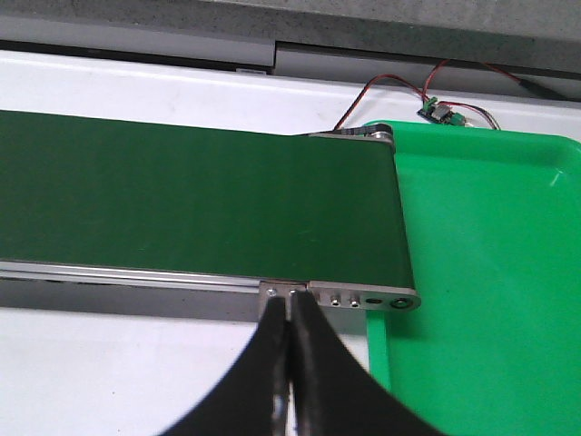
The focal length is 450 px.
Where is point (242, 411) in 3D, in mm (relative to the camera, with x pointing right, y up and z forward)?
(-7, -30, 66)

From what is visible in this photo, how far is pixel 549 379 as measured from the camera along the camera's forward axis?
344 mm

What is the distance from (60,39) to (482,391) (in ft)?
1.892

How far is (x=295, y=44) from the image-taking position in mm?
541

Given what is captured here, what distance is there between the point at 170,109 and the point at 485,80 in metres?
0.387

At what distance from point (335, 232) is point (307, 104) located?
24.2 cm

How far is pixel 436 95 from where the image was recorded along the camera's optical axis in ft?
1.854

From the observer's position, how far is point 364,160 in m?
0.389

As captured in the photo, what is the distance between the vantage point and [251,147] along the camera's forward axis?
38.7 cm

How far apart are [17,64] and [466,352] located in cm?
56.9

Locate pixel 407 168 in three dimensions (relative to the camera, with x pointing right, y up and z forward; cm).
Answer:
(12.8, 4.2, 47.8)

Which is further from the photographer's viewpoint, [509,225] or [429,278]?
[509,225]

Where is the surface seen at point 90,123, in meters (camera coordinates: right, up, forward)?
(-0.170, 0.073, 0.387)

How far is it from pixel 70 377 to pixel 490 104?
21.05 inches

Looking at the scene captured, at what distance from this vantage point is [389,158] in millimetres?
393

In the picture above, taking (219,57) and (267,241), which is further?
(219,57)

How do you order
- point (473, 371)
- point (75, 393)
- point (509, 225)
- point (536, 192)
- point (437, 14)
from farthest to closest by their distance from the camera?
point (437, 14) → point (536, 192) → point (509, 225) → point (473, 371) → point (75, 393)

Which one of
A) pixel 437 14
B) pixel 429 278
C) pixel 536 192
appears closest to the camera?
pixel 429 278

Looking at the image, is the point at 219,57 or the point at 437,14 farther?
the point at 219,57

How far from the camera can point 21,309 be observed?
35.0 cm

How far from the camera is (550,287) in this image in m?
0.396

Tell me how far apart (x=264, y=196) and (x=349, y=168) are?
80 millimetres

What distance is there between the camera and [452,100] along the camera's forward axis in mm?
562
